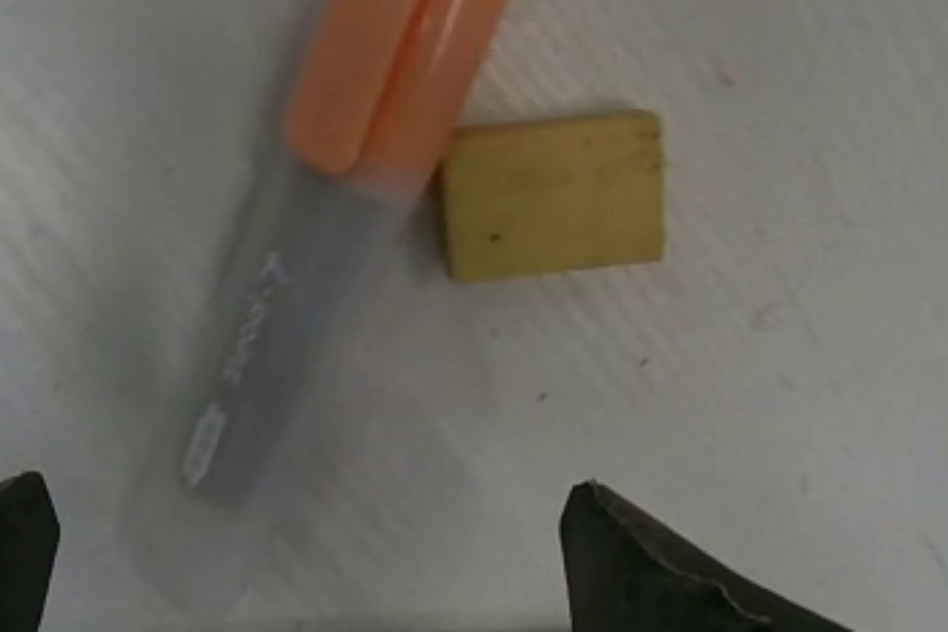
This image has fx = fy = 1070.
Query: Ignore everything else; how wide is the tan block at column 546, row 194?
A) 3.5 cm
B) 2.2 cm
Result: B
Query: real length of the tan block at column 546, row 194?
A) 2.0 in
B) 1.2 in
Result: B
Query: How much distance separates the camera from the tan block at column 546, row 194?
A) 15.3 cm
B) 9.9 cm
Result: A
